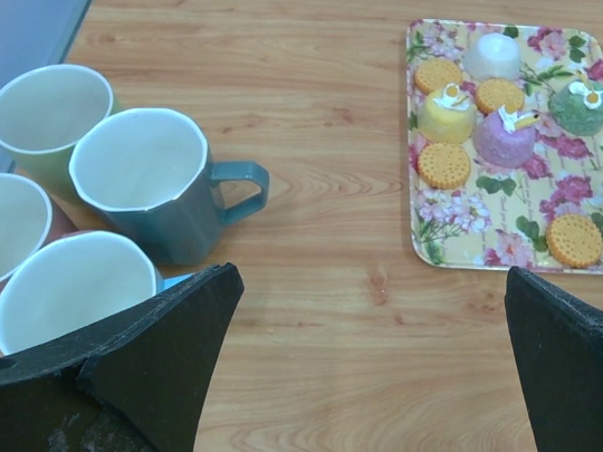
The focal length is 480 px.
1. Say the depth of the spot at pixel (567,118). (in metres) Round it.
Depth: 0.44 metres.
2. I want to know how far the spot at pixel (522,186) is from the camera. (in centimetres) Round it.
I'd estimate 42 centimetres.
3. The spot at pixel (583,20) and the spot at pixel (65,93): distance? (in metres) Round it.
Roughly 0.55 metres in a straight line.
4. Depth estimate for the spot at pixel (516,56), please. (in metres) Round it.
Roughly 0.47 metres from the viewpoint.
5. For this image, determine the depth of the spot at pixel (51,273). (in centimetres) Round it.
The spot at pixel (51,273) sits about 30 centimetres away.
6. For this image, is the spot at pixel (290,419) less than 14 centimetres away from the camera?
no
